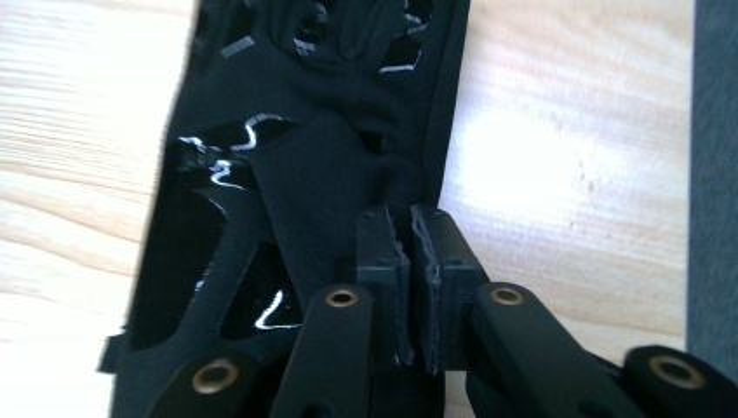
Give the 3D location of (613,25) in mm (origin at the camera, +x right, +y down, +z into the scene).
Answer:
(91, -68, 139)

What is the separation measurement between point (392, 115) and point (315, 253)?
0.162 ft

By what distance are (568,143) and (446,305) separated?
0.291 feet

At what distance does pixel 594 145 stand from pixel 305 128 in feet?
0.322

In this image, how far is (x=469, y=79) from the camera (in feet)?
0.456

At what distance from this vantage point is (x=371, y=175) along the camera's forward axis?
0.362ft

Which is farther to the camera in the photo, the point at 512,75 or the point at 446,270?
the point at 512,75

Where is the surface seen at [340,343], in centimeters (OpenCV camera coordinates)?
(-0.4, 2.1, 5.8)

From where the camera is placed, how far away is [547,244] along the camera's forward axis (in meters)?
0.125

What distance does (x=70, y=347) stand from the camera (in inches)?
4.84

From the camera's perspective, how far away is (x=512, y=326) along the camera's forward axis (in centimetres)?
6.1

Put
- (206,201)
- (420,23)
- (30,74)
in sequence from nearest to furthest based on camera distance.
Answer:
(206,201) < (420,23) < (30,74)

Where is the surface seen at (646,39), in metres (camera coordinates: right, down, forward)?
(0.101, -0.062, 0.137)

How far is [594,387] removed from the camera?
0.160ft

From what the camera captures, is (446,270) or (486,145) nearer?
(446,270)

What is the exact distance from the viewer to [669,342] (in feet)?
0.380

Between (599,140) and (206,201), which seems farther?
(599,140)

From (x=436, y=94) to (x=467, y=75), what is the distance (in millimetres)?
27

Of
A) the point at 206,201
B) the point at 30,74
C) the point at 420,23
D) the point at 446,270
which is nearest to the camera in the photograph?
the point at 446,270

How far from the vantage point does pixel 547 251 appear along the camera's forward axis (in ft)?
0.408

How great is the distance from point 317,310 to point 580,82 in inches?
4.98

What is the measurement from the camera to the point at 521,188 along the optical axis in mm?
129
